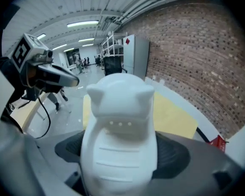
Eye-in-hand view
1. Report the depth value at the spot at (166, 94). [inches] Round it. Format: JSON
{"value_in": 59}
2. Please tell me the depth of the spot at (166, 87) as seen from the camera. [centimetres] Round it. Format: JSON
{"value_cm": 144}
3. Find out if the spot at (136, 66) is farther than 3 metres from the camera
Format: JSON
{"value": false}
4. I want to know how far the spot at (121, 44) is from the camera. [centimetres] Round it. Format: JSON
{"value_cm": 212}
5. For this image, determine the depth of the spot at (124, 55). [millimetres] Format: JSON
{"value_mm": 1669}
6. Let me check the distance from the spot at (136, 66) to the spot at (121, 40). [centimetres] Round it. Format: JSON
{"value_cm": 156}
